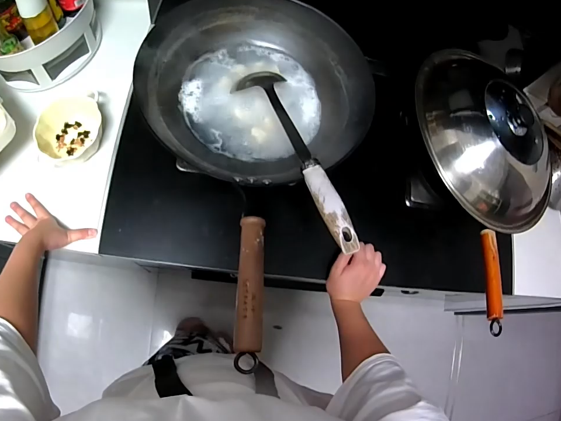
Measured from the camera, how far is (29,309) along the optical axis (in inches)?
13.29

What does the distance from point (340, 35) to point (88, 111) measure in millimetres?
473

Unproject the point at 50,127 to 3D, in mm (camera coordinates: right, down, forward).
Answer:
(-425, -167, 562)

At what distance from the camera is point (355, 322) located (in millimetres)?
541

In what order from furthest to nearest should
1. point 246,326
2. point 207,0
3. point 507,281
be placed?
1. point 507,281
2. point 207,0
3. point 246,326

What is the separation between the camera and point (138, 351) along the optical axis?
1.181m

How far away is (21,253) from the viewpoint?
0.396 m

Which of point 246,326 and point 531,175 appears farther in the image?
point 531,175

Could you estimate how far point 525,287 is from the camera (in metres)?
0.732

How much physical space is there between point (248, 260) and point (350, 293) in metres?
0.262

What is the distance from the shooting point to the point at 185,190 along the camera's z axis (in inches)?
23.78

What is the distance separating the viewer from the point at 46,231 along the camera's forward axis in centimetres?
46.6

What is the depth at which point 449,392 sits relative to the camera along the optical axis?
1408mm

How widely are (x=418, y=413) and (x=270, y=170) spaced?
35.2 cm

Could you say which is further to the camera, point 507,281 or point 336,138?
point 507,281

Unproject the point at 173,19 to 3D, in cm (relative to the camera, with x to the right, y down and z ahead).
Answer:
(-16.4, -31.3, 50.6)

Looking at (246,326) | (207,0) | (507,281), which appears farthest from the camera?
(507,281)

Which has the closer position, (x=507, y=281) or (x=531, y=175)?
(x=531, y=175)

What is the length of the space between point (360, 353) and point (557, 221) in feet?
2.561

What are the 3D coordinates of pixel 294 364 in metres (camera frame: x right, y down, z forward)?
(0.066, 0.603, 1.327)

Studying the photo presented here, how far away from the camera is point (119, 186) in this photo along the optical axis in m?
0.585

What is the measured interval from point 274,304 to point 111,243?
0.913 m

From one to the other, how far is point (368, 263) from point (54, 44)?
692mm
